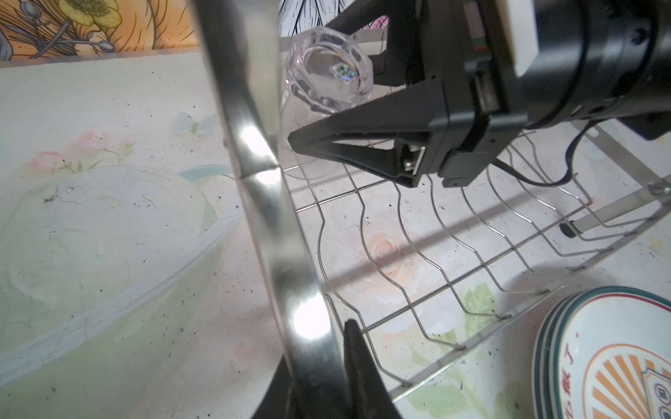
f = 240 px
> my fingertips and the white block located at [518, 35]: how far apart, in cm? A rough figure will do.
14 cm
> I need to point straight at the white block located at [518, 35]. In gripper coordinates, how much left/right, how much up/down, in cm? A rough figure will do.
right by 8 cm, then up by 10 cm
